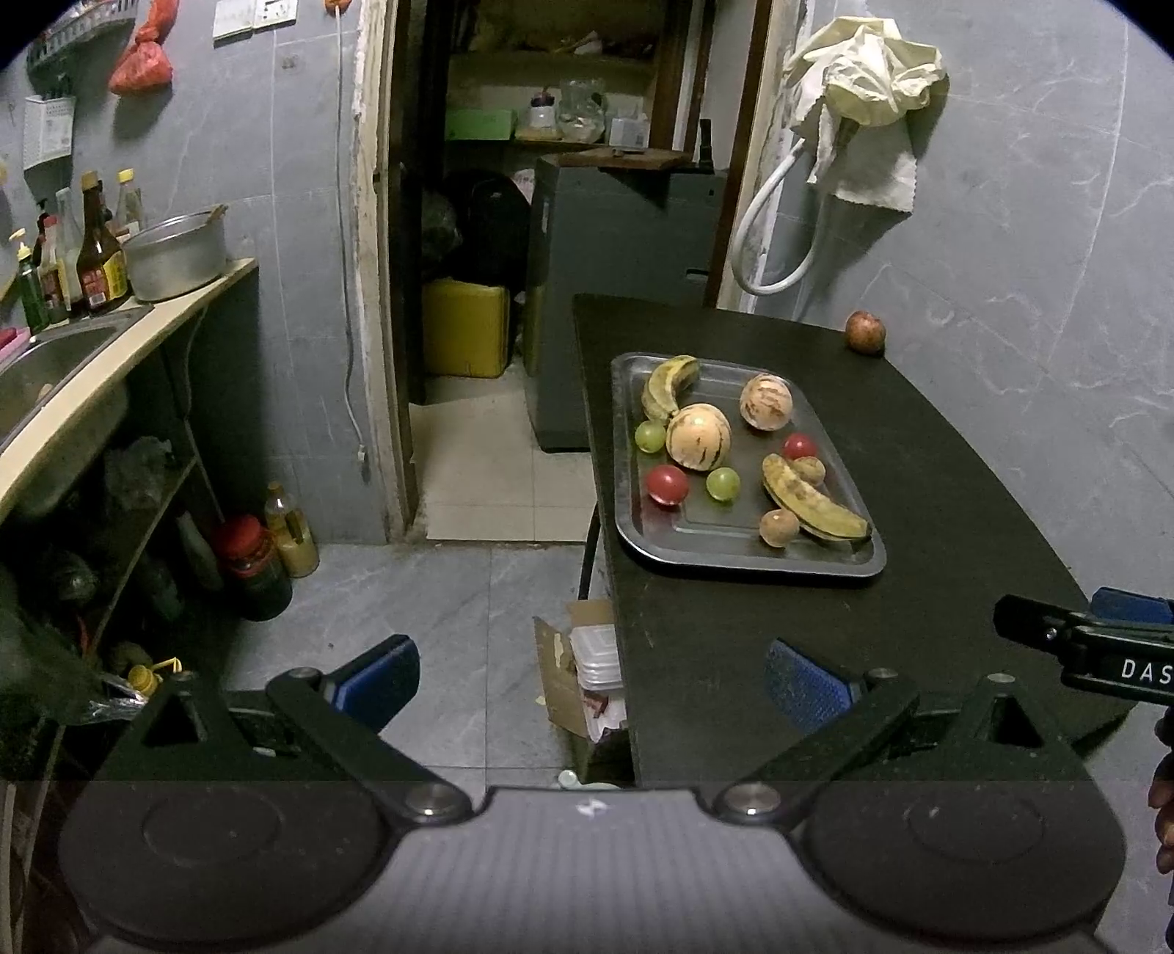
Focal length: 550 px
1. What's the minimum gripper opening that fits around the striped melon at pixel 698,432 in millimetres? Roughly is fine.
51 millimetres
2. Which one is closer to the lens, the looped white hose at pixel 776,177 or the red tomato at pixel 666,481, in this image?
The red tomato
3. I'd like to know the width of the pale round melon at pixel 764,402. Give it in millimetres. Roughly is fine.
49 millimetres
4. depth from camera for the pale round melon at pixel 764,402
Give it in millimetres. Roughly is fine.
472 millimetres
